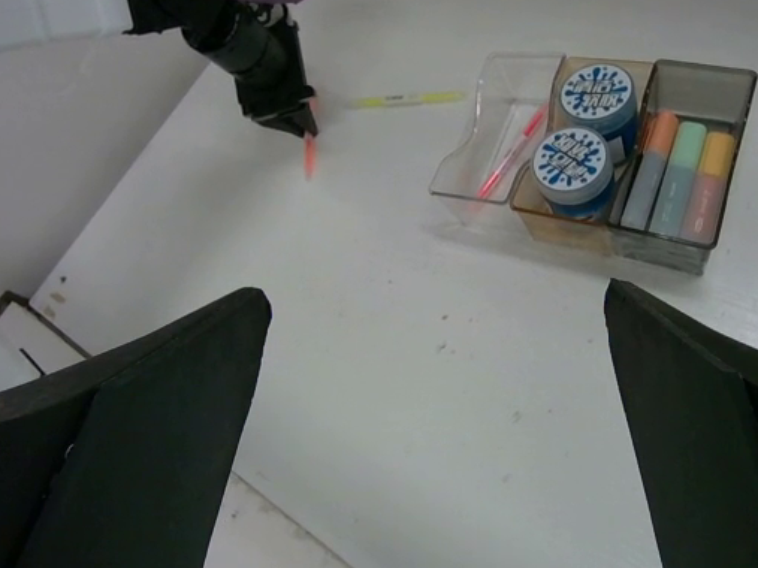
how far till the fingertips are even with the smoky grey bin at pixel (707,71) 31.7 cm
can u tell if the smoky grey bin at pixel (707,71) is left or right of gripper Right
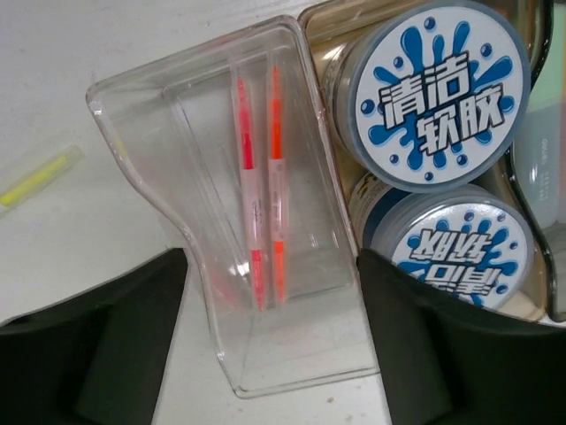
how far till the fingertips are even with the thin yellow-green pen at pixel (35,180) 5.8 cm
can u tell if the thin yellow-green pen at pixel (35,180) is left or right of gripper Left
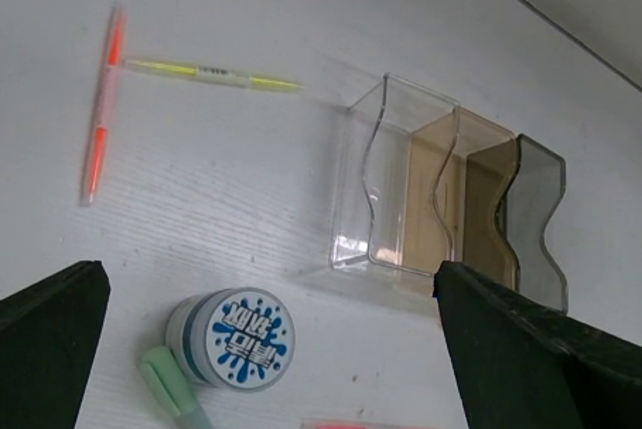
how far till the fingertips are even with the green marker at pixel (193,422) 4.4 cm
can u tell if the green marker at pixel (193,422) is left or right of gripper Left
